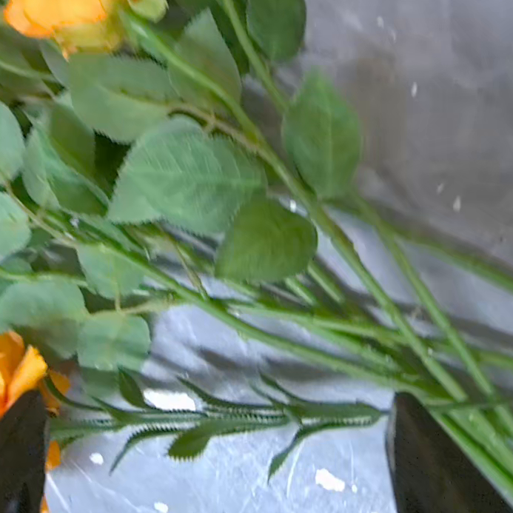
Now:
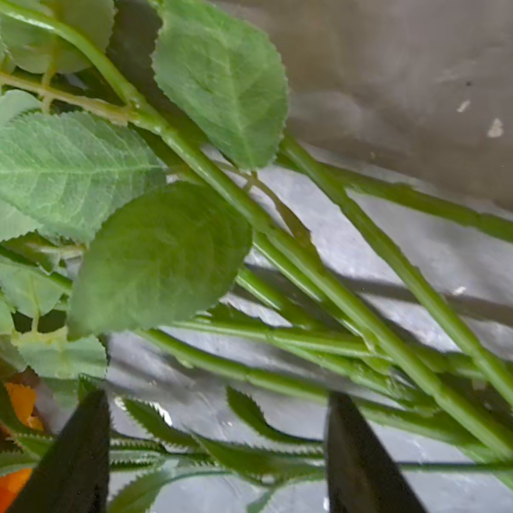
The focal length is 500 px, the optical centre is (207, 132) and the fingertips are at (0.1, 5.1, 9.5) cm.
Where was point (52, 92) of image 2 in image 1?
[216, 122]
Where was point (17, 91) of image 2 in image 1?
[185, 117]
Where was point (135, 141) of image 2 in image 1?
[256, 165]
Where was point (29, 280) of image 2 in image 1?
[116, 267]
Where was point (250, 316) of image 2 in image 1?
[296, 304]
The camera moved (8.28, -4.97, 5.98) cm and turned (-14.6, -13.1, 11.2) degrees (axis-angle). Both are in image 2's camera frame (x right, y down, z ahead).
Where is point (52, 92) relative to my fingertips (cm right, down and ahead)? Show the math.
In image 1: (216, 122)
Lens distortion: small
With the camera's turn undone = (216, 122) rotated by (14.6, 13.1, -11.2) degrees = (320, -25)
Shift in x = 320 - 52 = 268 px
Pixels from centre = 320 - 207 = 113 px
Depth = (focal length * move right - pixels from centre * move ahead) / shift = (500 * 8.28 - 113 * 5.98) / 268 = (4140 - 675.74) / 268 = 3464.26 / 268 = 12.9 cm
Right of the camera = (x - centre x) * depth / focal length = (52 - 207) * 12.9 / 500 = -4.0 cm
Down from the camera = (y - centre y) * depth / focal length = (92 - 132) * 12.9 / 500 = -1.0 cm
From the fingertips = (right, down, depth) - fingertips = (-4.0, -1.0, 12.9) - (0.1, 5.1, 9.5) = (-4.1, -6.1, 3.4) cm
Would the fingertips close on that exact spot? no
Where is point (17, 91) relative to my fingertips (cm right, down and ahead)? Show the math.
In image 1: (185, 117)
Lens distortion: small
With the camera's turn undone = (185, 117) rotated by (14.6, 13.1, -11.2) degrees = (286, -22)
Shift in x = 286 - 17 = 269 px
Pixels from centre = 286 - 207 = 79 px
Depth = (focal length * move right - pixels from centre * move ahead) / shift = (500 * 8.28 - 79 * 5.98) / 269 = (4140 - 472.42) / 269 = 3667.58 / 269 = 13.6 cm
Right of the camera = (x - centre x) * depth / focal length = (17 - 207) * 13.6 / 500 = -5.2 cm
Down from the camera = (y - centre y) * depth / focal length = (91 - 132) * 13.6 / 500 = -1.1 cm
From the fingertips = (right, down, depth) - fingertips = (-5.2, -1.1, 13.6) - (0.1, 5.1, 9.5) = (-5.3, -6.2, 4.1) cm
Would the fingertips close on that exact spot? no
